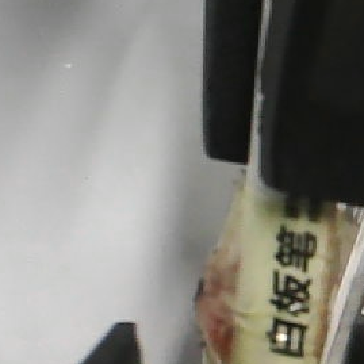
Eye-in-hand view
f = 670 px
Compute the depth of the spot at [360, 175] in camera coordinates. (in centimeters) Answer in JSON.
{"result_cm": 9.2}
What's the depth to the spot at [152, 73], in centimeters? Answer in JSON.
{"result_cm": 19.8}
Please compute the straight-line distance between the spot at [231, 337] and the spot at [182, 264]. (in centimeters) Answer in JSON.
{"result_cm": 8.8}
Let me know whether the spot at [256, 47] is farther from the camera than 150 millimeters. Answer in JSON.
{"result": false}
